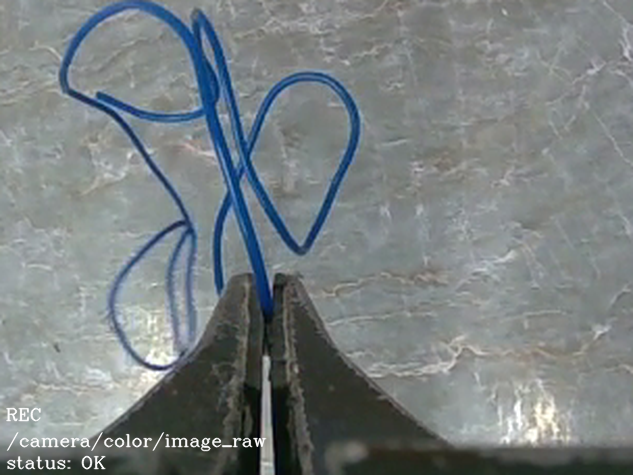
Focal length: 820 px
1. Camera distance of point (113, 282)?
304 mm
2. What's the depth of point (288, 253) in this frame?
296 mm
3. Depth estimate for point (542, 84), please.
290 mm
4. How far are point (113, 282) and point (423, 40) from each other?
146 mm
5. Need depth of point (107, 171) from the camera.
310 mm
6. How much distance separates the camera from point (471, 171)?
290 mm
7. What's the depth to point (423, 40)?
298 mm
